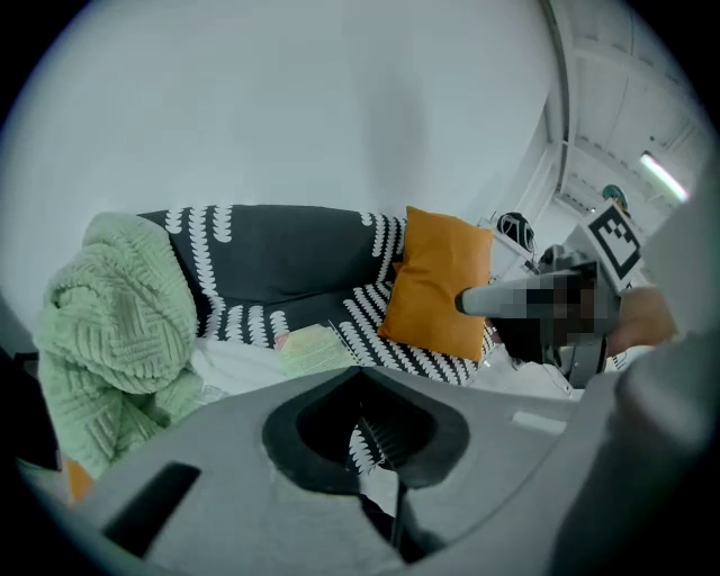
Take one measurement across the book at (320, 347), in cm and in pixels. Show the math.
True size ≈ 17.0 cm
Endpoints: (278, 356), (344, 343)
Apparent size = √((344 − 278)² + (356 − 343)²) = 67 px
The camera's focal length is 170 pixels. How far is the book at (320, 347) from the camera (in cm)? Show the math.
Depth = focal length × true size / apparent size = 170 × 17.0 / 67 = 43.1 cm
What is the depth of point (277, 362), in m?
0.379
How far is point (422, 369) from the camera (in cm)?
51.1
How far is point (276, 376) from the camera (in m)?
0.345
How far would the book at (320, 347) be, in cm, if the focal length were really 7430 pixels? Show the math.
Depth = focal length × true size / apparent size = 7430 × 17.0 / 67 = 1885.2 cm
